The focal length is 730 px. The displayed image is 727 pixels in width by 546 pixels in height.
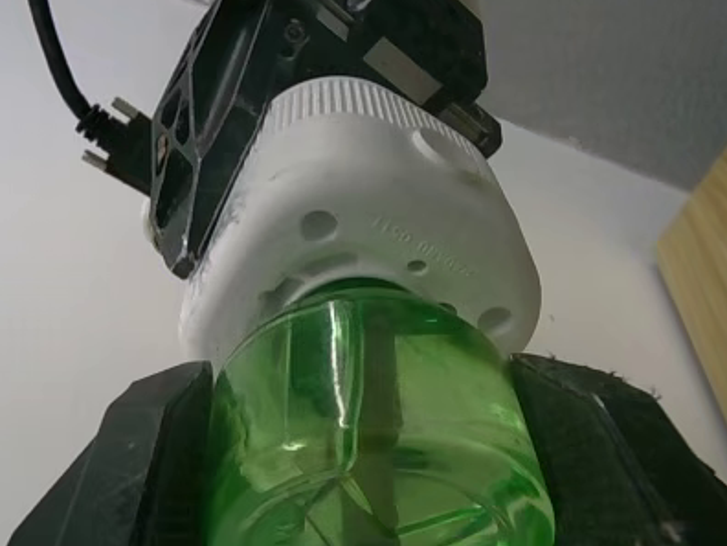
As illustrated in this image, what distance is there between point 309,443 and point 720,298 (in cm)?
46.0

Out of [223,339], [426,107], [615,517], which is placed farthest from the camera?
[426,107]

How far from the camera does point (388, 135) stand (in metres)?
0.109

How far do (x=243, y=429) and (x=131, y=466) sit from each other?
1.9 cm

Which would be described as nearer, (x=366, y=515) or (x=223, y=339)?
(x=366, y=515)

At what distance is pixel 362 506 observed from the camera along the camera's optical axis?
0.264 ft

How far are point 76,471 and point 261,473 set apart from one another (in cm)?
2.1

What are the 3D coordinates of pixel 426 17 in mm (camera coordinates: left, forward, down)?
(-13, 157, -53)

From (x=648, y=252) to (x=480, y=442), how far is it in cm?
61.3

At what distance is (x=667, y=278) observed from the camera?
1.806ft

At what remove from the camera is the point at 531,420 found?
0.086 m

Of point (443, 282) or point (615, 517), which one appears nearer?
point (615, 517)

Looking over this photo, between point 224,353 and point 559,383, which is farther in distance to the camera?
point 224,353

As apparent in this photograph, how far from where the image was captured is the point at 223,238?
0.108 meters

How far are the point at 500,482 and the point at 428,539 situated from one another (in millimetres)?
14

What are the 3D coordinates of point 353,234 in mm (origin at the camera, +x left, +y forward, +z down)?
(2, 105, -6)

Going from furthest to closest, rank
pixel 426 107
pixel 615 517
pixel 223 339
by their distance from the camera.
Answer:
pixel 426 107 → pixel 223 339 → pixel 615 517

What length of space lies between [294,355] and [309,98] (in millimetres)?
48

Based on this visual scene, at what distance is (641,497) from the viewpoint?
67 mm

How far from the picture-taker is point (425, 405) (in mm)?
80

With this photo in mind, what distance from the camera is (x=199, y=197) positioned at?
128 mm

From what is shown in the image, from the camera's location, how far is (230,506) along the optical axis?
0.080 meters

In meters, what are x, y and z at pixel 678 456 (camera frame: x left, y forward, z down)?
(-0.030, 0.070, 0.018)
